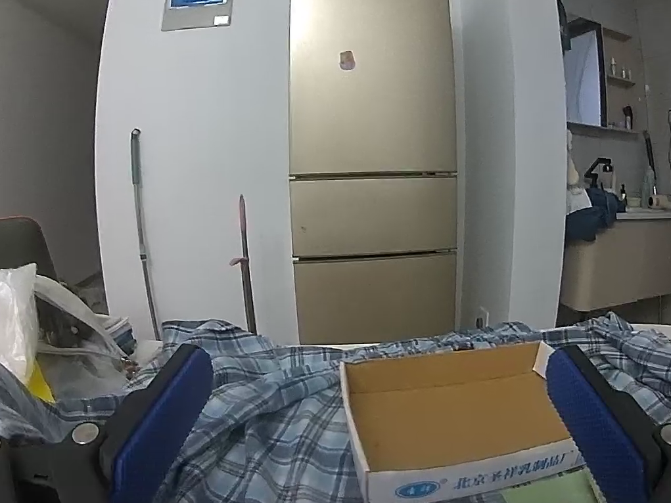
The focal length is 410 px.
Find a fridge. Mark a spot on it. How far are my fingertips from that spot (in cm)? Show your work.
Where the fingertips would meet: pixel (379, 335), depth ≈ 13.1 cm
Fridge: pixel (370, 34), depth ≈ 115.8 cm
Ahead = object depth − fingertip depth = 115.8 − 13.1 = 102.7 cm
Right of the fingertips ≈ -2.8 cm
Down from the fingertips ≈ -64.7 cm
Straight-line distance = √(ahead² + right² + down²) = √(102.7² + (-2.8)² + (-64.7)²) = 121.4 cm
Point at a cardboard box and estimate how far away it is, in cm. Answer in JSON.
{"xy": [465, 423], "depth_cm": 35.6}
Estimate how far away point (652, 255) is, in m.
1.556
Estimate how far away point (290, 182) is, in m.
1.181
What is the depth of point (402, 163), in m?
1.233
